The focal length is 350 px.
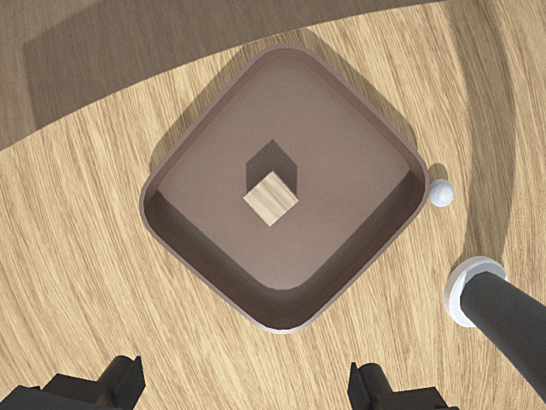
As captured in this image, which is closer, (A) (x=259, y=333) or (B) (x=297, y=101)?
(B) (x=297, y=101)

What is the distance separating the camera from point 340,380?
40.6 centimetres

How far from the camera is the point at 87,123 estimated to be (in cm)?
36.2

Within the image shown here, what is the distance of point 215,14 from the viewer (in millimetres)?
942

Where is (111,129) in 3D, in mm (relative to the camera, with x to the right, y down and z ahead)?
(-184, -86, 363)

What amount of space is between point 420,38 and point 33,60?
1.231 meters

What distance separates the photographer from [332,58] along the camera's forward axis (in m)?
0.349

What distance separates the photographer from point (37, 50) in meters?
0.956

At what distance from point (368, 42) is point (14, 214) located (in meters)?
0.493

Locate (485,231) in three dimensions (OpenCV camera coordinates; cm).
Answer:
(26.2, 3.3, 37.5)

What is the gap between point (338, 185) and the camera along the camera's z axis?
36.6 cm

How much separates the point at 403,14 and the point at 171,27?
2.726ft

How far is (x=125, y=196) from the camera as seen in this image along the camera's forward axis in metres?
0.374

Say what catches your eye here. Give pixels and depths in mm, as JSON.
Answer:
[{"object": "ball", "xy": [441, 193], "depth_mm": 340}, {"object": "block", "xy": [270, 198], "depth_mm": 331}, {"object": "tray", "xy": [318, 162], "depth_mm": 363}]

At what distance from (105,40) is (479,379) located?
1277 mm

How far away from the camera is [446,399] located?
0.412 m
